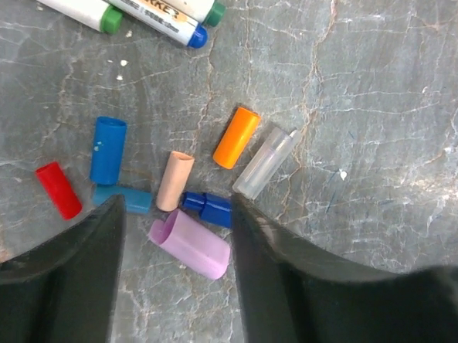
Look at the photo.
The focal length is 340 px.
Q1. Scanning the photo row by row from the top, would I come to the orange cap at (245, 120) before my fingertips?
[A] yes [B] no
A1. [A] yes

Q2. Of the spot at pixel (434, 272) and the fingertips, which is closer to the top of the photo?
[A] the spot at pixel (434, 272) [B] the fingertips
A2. [B] the fingertips

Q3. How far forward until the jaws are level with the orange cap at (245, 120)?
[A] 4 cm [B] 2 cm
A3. [A] 4 cm

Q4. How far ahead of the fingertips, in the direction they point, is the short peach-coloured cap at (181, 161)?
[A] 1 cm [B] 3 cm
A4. [B] 3 cm

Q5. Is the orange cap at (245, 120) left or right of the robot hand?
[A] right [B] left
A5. [A] right

